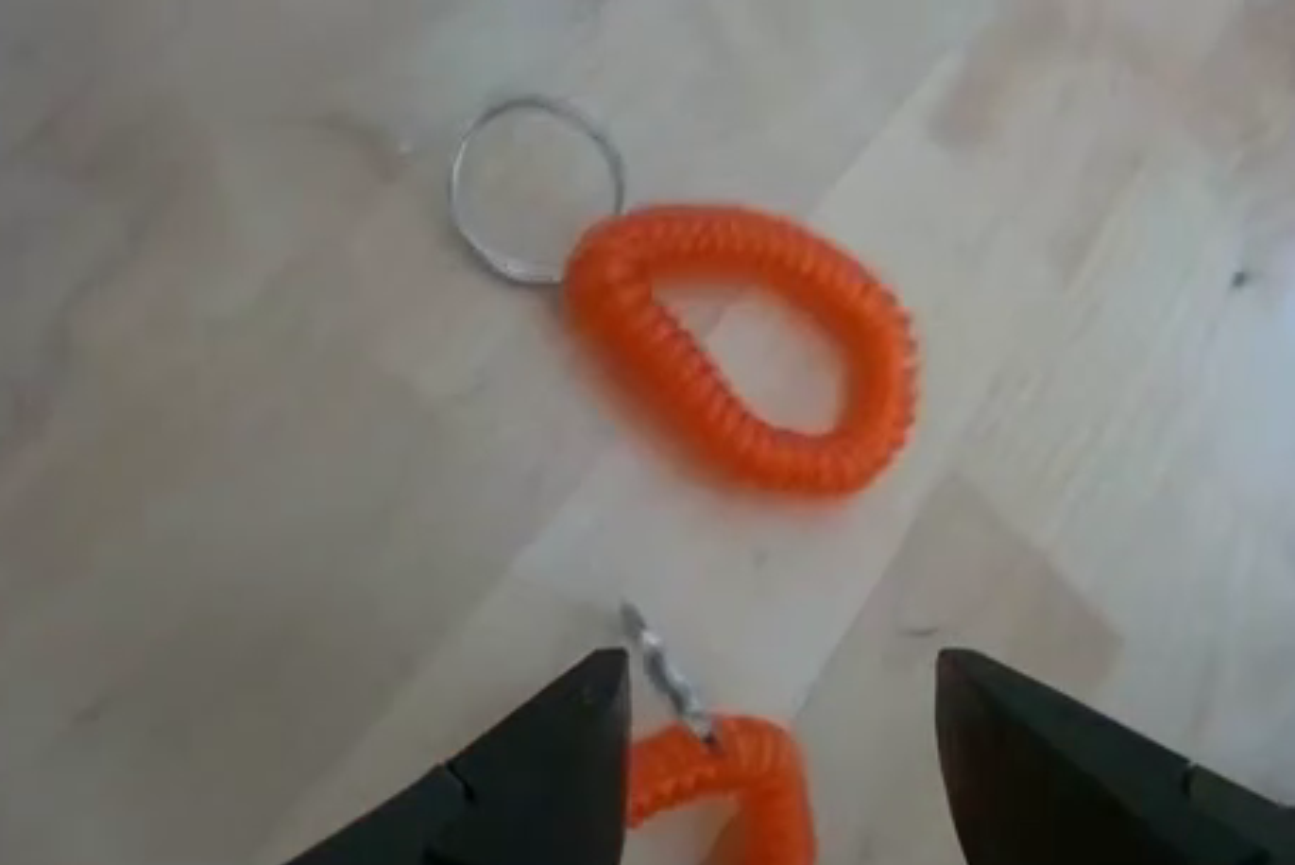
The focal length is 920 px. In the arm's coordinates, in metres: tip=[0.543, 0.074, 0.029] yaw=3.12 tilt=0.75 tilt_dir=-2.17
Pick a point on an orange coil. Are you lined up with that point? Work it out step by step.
Orange coil: at (724, 242)
Spot straight below the gripper: (690, 692)
Gap right in the picture ≈ 0.002 m
Gap up in the picture ≈ 0.068 m
Picture right, in the arm's axes = (cos(yaw), sin(yaw)) = (cos(3.12), sin(3.12)) = (-1.000, 0.022)
Picture up, in the arm's axes = (-sin(yaw), cos(yaw)) = (-0.022, -1.000)
Move = gap right × picture right + gap up × picture up = 0.002 × (-1.000, 0.022) + 0.068 × (-0.022, -1.000) = (-0.003, -0.068) m
New position = tip + move = (0.543, 0.074) + (-0.003, -0.068) = (0.540, 0.006) m
Distance to move = √((-0.003)² + (-0.068)²) = 0.068 m
Lined up (within 0.02 m)? 0.068 ≥ 0.02, so no
